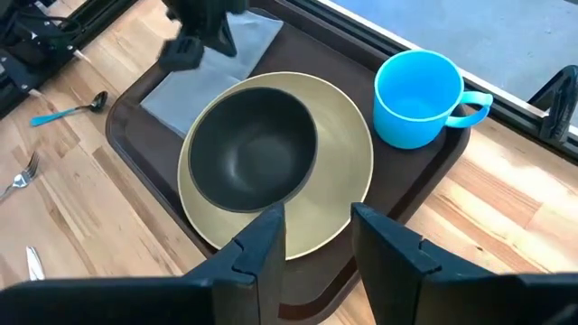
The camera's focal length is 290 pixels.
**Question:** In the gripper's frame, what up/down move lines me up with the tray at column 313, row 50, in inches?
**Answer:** up 2.4

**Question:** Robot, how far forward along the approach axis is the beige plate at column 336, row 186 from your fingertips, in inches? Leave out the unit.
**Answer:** 9.3

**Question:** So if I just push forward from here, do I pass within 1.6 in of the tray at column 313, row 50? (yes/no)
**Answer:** No

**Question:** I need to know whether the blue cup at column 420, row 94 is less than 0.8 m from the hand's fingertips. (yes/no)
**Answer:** Yes

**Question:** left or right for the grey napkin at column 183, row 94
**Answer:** left

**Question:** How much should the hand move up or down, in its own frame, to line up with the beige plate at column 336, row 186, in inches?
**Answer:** down 3.9

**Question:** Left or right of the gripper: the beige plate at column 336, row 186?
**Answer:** right

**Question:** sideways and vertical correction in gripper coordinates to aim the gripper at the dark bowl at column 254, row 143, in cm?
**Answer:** left 6.5, then down 5.5

